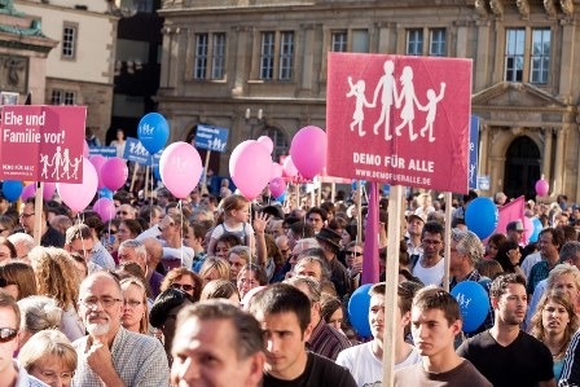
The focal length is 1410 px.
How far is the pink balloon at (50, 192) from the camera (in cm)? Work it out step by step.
Endpoints: (48, 182), (48, 201)
True size ≈ 27.4 cm
Apparent size = 201 - 182 = 19 px
Distance from the camera = focal length · true size / apparent size = 1410 · 27.4 / 19 = 2033.4 cm
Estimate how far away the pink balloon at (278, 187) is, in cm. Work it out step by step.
Endpoints: (277, 177), (277, 198)
True size ≈ 36.4 cm
Apparent size = 198 - 177 = 21 px
Distance from the camera = focal length · true size / apparent size = 1410 · 36.4 / 21 = 2444.0 cm
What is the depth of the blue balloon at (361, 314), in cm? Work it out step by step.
Endpoints: (363, 284), (361, 337)
True size ≈ 37.6 cm
Apparent size = √((363 - 361)² + (337 - 284)²) = 53 px
Distance from the camera = focal length · true size / apparent size = 1410 · 37.6 / 53 = 1000.3 cm
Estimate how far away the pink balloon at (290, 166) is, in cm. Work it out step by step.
Endpoints: (286, 156), (295, 177)
True size ≈ 37.8 cm
Apparent size = √((295 - 286)² + (177 - 156)²) = 23 px
Distance from the camera = focal length · true size / apparent size = 1410 · 37.8 / 23 = 2317.3 cm
